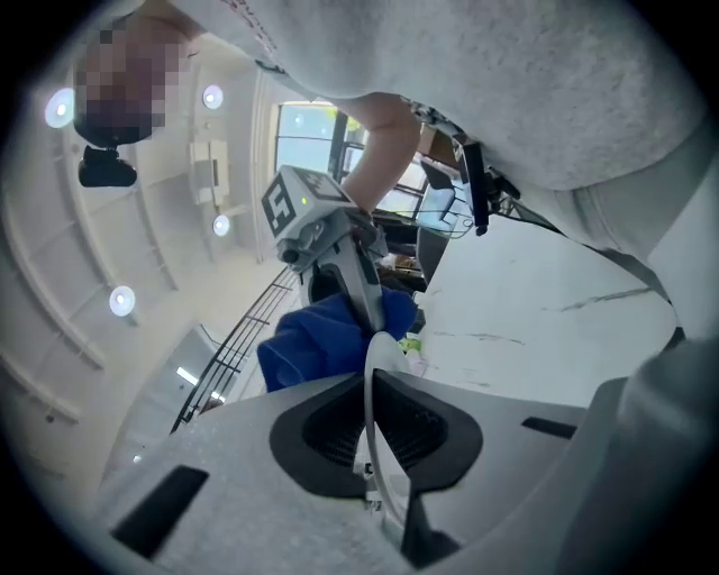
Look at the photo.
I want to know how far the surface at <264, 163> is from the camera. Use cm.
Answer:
396.7
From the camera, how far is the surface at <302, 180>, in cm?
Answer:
13.8
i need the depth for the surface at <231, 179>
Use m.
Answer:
3.758
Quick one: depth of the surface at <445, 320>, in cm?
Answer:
60.0
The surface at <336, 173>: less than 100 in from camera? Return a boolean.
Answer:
false
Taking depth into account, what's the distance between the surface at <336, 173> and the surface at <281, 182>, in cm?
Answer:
539.9
